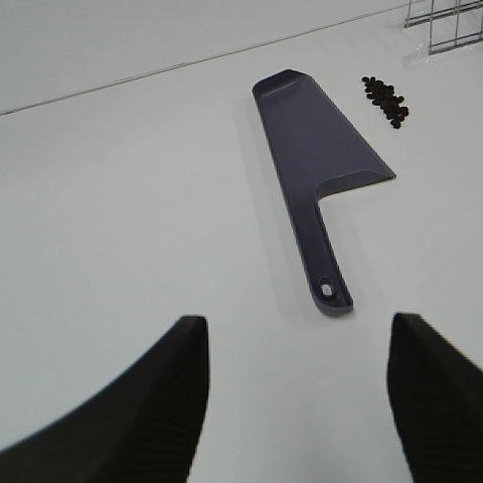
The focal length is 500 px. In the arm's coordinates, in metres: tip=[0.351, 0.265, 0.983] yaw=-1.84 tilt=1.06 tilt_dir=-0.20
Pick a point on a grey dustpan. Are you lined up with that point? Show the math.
Grey dustpan: pixel (317, 173)
Where the gripper would land if lowered straight down: below the picture
Offset right in the picture ≈ 0.000 m
Offset up in the picture ≈ 0.316 m
Picture right, in the arm's axes = (cos(yaw), sin(yaw)) = (cos(-1.84), sin(-1.84)) = (-0.266, -0.964)
Picture up, in the arm's axes = (-sin(yaw), cos(yaw)) = (0.964, -0.266)
Move = offset right × picture right + offset up × picture up = 0.000 × (-0.266, -0.964) + 0.316 × (0.964, -0.266) = (0.305, -0.084) m
Goal = tip + move = (0.351, 0.265) + (0.305, -0.084) = (0.656, 0.181) m
Length of the move = √(0.305² + (-0.084)²) = 0.316 m
Lined up (within 0.02 m)? 0.316 ≥ 0.02, so no
